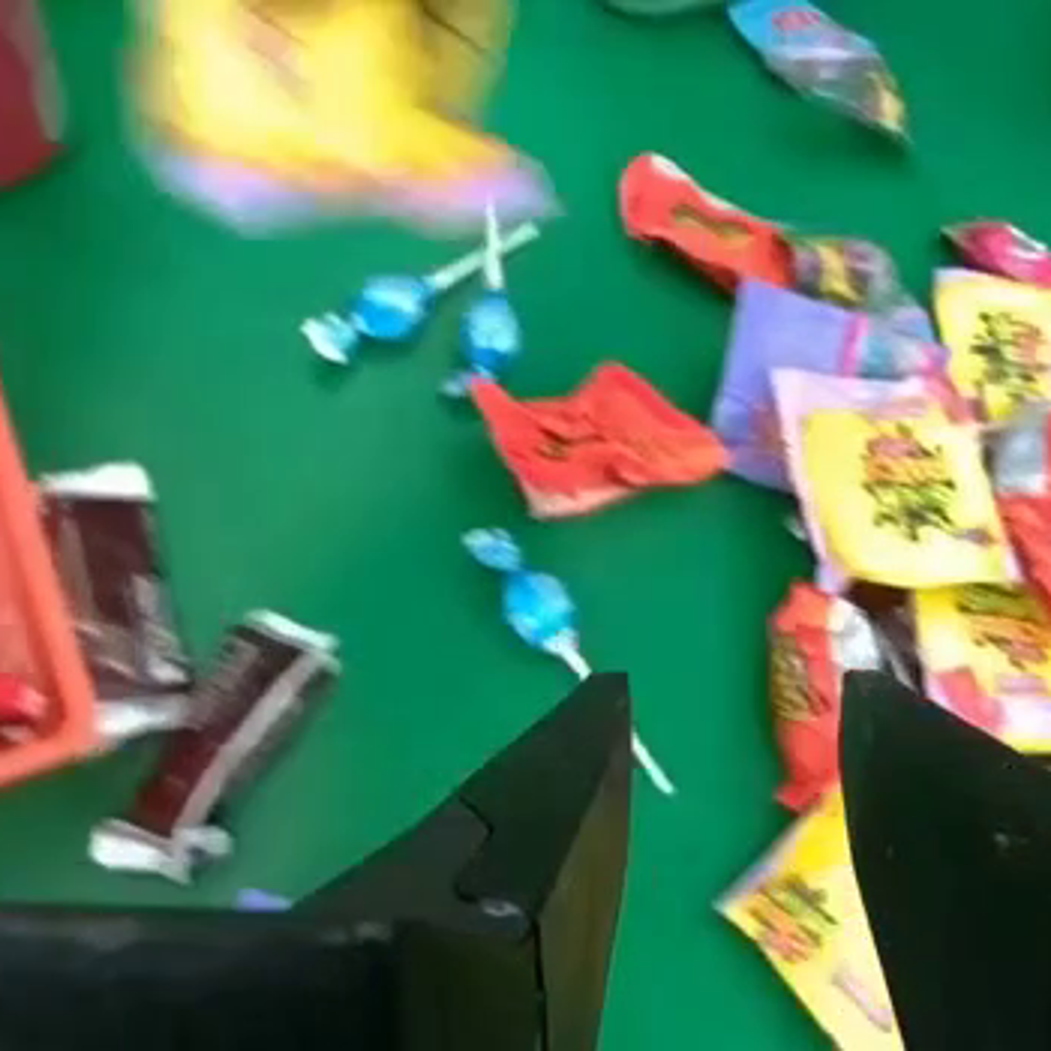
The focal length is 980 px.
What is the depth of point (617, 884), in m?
0.091
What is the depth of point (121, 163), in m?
0.320
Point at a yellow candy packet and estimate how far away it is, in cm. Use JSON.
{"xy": [881, 454], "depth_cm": 32.6}
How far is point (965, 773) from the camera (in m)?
0.077
